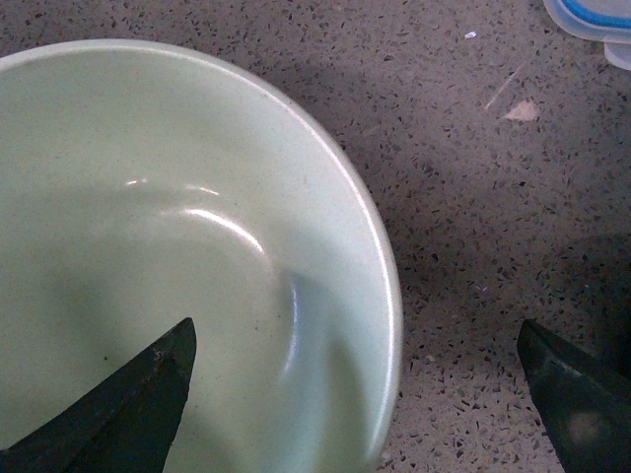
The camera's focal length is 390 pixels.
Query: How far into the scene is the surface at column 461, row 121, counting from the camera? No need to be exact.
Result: Around 15 cm.
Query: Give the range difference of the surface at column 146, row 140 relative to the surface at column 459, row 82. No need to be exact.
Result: Around -3 cm.
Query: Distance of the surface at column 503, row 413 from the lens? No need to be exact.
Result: Around 13 cm.
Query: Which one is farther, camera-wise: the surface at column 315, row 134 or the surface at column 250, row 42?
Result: The surface at column 250, row 42.
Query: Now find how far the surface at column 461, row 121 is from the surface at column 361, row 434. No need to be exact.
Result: Around 12 cm.
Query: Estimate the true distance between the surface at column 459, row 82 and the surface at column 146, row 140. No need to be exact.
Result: Around 12 cm.
